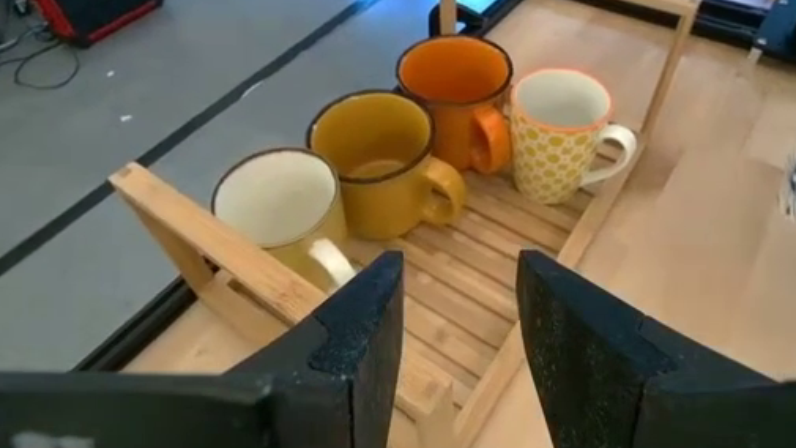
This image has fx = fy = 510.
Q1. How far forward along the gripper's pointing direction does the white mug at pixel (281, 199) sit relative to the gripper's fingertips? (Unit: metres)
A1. 0.251 metres

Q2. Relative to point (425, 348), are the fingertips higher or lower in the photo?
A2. Higher

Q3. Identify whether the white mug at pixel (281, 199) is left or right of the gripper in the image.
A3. Left

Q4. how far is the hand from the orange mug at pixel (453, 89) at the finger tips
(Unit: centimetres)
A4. 44.4 centimetres

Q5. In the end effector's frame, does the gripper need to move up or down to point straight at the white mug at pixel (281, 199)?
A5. Down

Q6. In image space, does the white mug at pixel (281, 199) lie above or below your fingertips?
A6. Above

